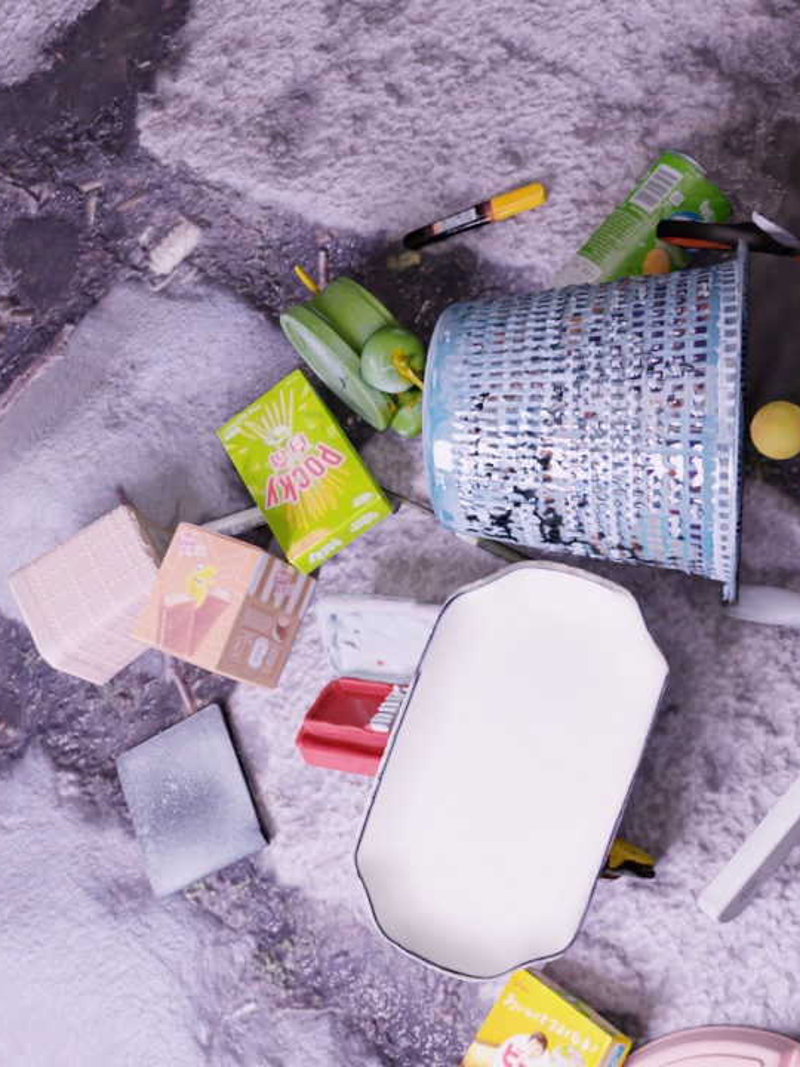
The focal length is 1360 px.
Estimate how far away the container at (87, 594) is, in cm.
106.1
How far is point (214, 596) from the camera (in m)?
0.980
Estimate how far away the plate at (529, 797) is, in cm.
86.8
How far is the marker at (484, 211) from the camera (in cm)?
108.7
